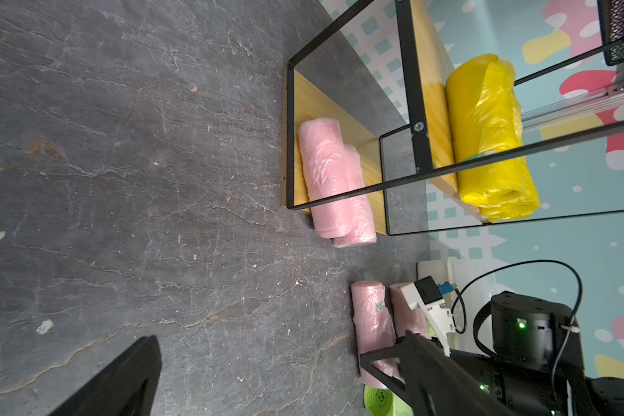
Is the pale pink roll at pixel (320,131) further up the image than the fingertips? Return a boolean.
true
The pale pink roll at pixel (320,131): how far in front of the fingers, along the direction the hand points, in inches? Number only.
10.7
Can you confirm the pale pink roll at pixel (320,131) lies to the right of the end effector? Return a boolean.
true
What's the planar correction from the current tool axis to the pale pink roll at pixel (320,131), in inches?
right: 2.2, then up: 1.0
